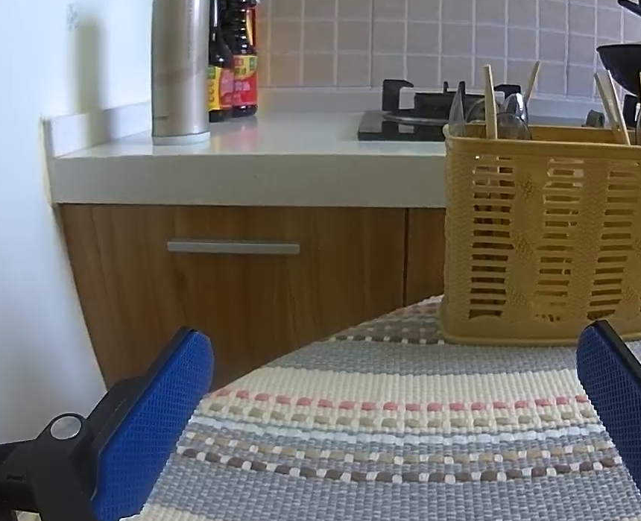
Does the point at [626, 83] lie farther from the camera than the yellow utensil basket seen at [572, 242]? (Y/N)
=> Y.
